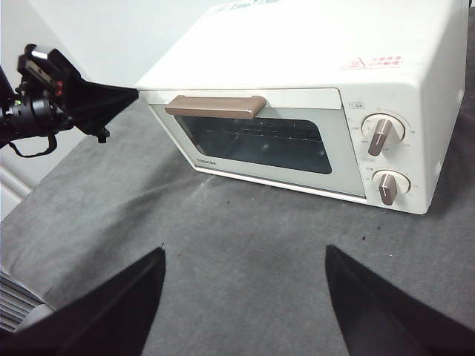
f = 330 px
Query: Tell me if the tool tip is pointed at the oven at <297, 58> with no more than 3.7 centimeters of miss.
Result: No.
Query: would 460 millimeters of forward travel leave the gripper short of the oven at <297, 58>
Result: No.
